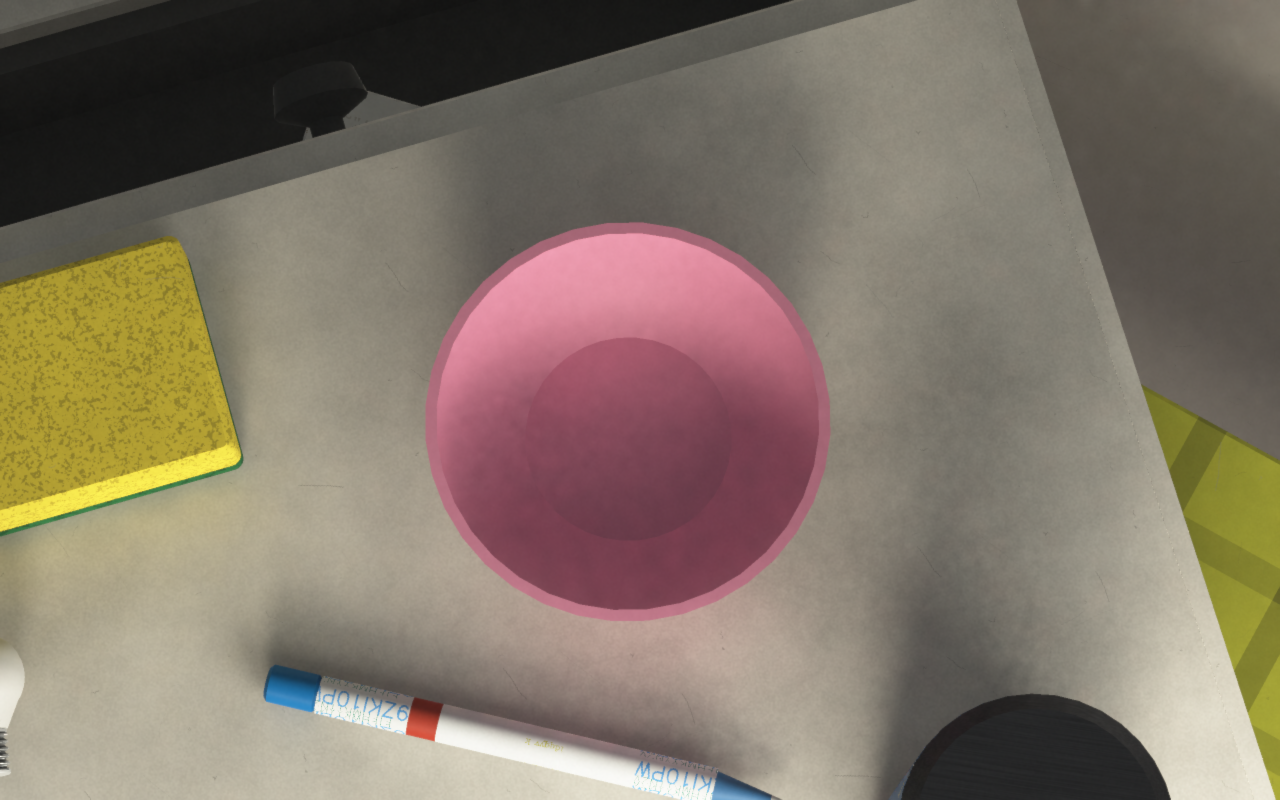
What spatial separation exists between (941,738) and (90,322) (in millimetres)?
266

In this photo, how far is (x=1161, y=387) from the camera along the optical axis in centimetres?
224.8

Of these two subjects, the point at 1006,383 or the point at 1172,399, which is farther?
the point at 1172,399

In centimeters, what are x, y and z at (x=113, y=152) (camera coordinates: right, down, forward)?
(-16.9, -8.0, 126.3)

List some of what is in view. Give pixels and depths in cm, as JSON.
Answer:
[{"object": "bowl", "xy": [627, 421], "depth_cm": 106.3}]

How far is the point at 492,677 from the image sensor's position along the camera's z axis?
3.460 feet

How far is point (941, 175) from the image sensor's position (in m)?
1.080

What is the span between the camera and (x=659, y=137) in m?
1.082

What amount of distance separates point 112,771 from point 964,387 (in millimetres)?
252

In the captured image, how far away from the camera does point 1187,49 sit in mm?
1677

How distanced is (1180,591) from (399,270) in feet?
0.752

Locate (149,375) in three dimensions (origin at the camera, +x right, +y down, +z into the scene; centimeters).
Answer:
(-13.0, -0.7, 104.3)

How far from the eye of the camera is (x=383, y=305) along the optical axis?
107.3cm

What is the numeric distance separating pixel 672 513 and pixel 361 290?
0.105 meters

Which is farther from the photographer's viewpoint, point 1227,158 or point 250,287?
point 1227,158

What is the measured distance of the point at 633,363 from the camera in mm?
1066

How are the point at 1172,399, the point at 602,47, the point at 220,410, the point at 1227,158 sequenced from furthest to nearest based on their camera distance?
the point at 1172,399, the point at 1227,158, the point at 602,47, the point at 220,410

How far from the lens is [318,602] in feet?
3.473
